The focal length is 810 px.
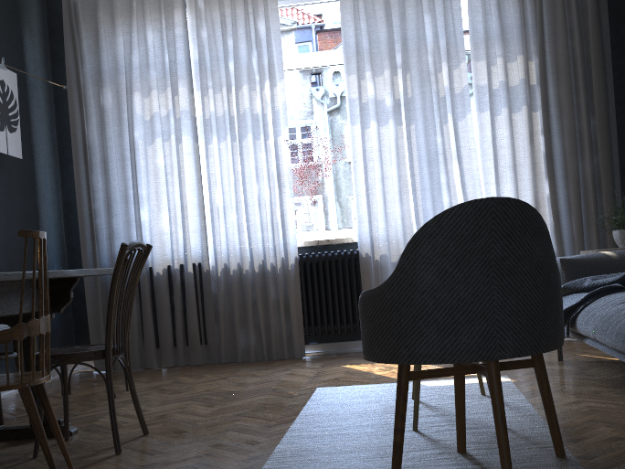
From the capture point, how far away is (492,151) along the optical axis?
565cm

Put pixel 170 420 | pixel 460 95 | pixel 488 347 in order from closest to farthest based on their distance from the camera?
pixel 488 347, pixel 170 420, pixel 460 95

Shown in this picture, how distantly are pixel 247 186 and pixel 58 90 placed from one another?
170 centimetres

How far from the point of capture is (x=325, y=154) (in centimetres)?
596

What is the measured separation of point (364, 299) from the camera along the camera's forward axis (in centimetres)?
246

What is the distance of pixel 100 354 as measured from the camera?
3165 millimetres

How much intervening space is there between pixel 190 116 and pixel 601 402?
3691 millimetres

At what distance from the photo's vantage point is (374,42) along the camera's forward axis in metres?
5.72

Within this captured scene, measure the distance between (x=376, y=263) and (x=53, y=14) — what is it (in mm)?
3097

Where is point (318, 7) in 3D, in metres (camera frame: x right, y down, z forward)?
(0.05, -1.71, 6.22)

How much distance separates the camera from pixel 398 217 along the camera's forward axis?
18.8 feet

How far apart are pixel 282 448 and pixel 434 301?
100cm

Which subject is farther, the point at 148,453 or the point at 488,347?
the point at 148,453

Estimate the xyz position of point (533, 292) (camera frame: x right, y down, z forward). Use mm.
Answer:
(629, 164, 2297)

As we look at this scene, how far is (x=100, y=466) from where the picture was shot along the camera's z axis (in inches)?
114

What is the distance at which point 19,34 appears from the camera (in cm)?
578

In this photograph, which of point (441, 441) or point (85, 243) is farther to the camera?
point (85, 243)

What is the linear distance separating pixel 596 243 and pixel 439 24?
1872 millimetres

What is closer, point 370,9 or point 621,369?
point 621,369

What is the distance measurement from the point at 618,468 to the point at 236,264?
12.5 feet

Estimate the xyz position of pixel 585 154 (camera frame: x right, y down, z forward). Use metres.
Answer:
(1.87, -0.54, 5.55)

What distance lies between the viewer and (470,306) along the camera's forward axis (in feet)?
7.38

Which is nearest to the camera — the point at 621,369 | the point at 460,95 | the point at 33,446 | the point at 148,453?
the point at 148,453
